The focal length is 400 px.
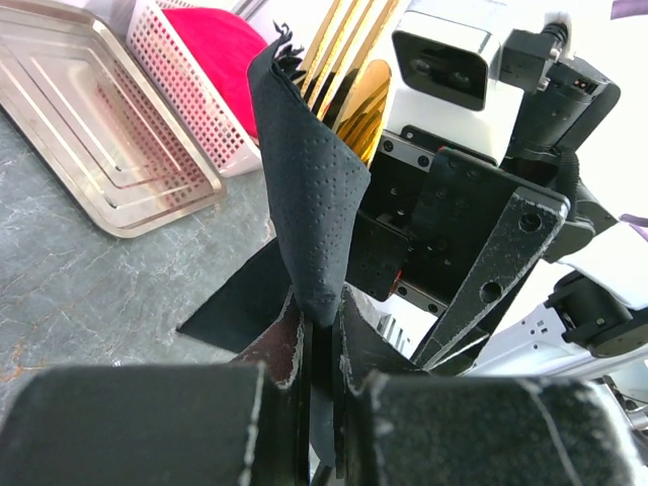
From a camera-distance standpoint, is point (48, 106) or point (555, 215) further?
point (48, 106)

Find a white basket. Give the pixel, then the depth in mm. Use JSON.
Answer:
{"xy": [187, 95], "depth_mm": 612}

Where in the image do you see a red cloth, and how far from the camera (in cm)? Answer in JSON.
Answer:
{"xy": [227, 51], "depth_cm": 65.1}

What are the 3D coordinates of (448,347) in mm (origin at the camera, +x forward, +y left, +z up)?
(172, -51, -45)

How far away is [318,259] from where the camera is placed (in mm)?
104

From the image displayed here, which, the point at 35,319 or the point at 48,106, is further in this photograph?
the point at 48,106

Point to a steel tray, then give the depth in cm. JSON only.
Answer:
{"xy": [90, 111], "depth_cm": 50.8}

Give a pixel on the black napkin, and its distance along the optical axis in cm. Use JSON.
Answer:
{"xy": [309, 192], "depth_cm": 10.0}

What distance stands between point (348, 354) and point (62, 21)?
0.69 m

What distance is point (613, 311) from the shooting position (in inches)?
16.98

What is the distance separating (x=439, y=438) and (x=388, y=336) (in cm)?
86.4

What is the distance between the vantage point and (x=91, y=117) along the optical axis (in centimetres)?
50.5

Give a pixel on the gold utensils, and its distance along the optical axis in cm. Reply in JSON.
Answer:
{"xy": [348, 51], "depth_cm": 10.4}

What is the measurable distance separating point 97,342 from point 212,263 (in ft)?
0.65

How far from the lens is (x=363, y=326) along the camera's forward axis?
0.340 ft

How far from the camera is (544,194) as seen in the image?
0.16 metres

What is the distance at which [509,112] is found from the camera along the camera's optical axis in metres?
0.18

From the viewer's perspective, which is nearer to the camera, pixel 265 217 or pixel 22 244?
pixel 22 244

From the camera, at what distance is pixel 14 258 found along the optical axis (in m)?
0.35

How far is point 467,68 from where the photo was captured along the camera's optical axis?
0.15m

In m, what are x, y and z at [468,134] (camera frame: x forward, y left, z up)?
(0.185, -0.065, 0.052)

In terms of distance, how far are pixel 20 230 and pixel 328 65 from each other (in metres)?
0.39
